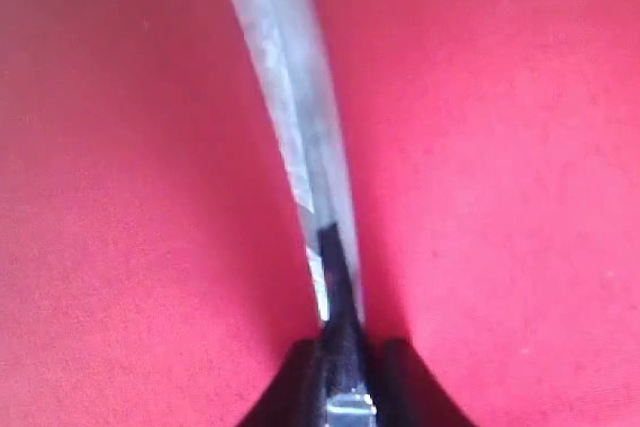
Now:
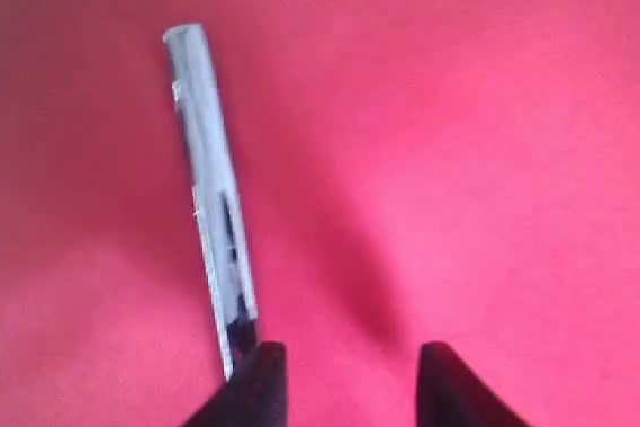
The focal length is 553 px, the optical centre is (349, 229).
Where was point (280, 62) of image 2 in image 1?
out of view
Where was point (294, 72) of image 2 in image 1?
out of view
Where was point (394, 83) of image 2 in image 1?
out of view
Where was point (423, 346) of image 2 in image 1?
on the gripper
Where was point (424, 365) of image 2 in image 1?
on the gripper
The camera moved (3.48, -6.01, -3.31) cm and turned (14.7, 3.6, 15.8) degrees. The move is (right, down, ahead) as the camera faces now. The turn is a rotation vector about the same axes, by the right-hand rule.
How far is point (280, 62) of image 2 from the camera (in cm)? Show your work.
Match in image 1: out of view, so can't triangulate
Estimated depth ≈ 12.9 cm
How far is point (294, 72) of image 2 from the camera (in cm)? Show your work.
Match in image 1: out of view, so can't triangulate
Estimated depth ≈ 12.9 cm
